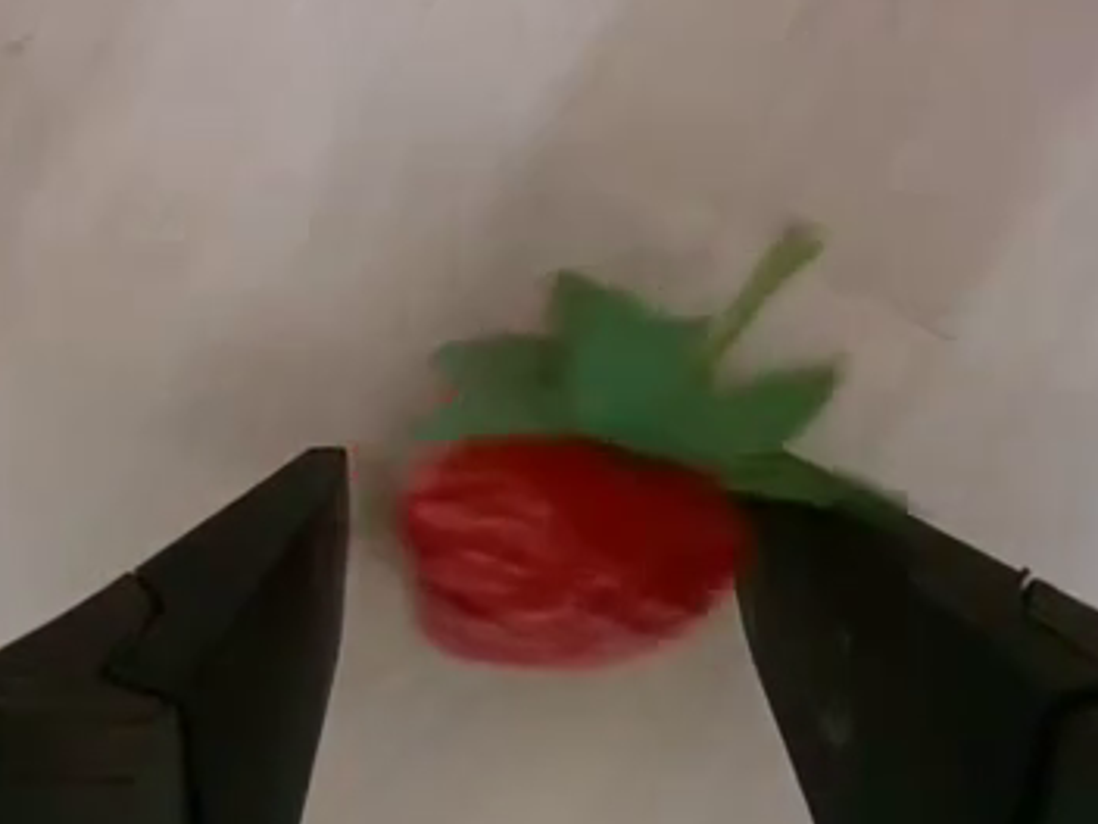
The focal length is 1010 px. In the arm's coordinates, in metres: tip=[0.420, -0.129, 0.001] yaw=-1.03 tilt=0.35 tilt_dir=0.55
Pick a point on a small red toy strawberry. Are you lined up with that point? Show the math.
Small red toy strawberry: at (578, 538)
Going straight down, the gripper lands at: (511, 491)
Offset right in the image ≈ 0.005 m
Offset up in the image ≈ -0.002 m
Image right, in the arm's axes = (cos(yaw), sin(yaw)) = (cos(-1.03), sin(-1.03)) = (0.515, -0.857)
Image up, in the arm's axes = (-sin(yaw), cos(yaw)) = (0.857, 0.515)
Move = offset right × image right + offset up × image up = 0.005 × (0.515, -0.857) + (-0.002) × (0.857, 0.515) = (0.001, -0.005) m
Target = tip + move = (0.420, -0.129) + (0.001, -0.005) = (0.421, -0.134) m
Length of the move = √(0.001² + (-0.005)²) = 0.005 m
Lined up (within 0.02 m)? 0.005 < 0.02, so yes
